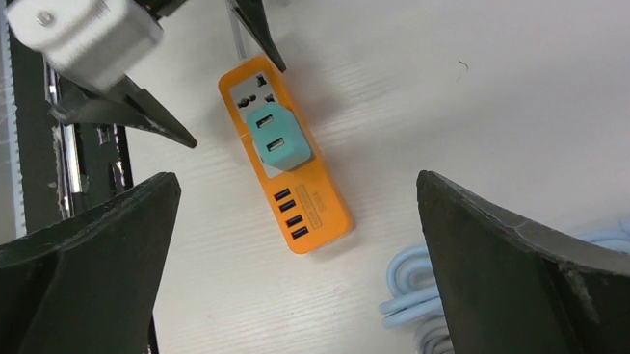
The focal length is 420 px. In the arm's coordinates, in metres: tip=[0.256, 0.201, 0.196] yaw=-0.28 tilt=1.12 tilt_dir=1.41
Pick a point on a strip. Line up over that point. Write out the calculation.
Strip: at (322, 213)
Spot straight below the gripper: (354, 203)
Offset right in the picture ≈ -0.021 m
Offset up in the picture ≈ -0.008 m
Picture right, in the arm's axes = (cos(yaw), sin(yaw)) = (cos(-0.28), sin(-0.28)) = (0.961, -0.276)
Picture up, in the arm's axes = (-sin(yaw), cos(yaw)) = (0.276, 0.961)
Move = offset right · picture right + offset up · picture up = -0.021 · (0.961, -0.276) + (-0.008) · (0.276, 0.961) = (-0.022, -0.002) m
New position = tip + move = (0.256, 0.201) + (-0.022, -0.002) = (0.234, 0.199) m
Distance to move = √((-0.022)² + (-0.002)²) = 0.022 m
Lined up before moving (within 0.02 m)? 0.022 ≥ 0.02, so no
